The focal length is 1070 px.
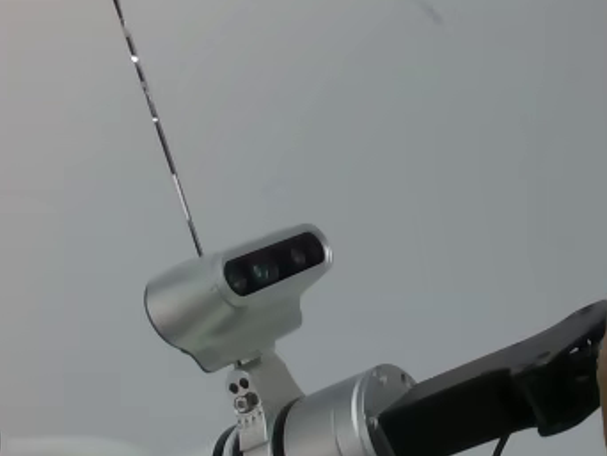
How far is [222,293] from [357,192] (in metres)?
0.41

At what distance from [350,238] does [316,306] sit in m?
0.06

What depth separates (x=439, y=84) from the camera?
2.904ft

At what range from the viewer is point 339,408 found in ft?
1.51

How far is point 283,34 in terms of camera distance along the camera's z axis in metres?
0.87

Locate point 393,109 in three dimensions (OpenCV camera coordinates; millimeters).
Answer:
(73, -97, 878)

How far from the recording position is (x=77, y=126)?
0.84m

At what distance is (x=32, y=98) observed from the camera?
0.83 metres

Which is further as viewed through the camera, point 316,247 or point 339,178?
point 339,178

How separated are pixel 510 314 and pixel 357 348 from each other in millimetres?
134

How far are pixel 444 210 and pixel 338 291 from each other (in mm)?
112

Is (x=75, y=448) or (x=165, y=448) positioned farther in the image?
(x=165, y=448)

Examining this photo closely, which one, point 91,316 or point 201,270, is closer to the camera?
point 201,270

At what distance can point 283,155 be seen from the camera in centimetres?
86.1

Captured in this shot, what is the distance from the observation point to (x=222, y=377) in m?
0.84

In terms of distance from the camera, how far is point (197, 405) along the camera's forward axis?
838mm

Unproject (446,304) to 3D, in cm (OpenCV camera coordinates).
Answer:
(11.7, 6.3, 87.6)

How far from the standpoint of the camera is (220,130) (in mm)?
854

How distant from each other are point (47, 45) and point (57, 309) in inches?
7.78

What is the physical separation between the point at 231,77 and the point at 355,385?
0.44 m

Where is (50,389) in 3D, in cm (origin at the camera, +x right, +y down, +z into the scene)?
(-18.6, 12.0, 82.2)
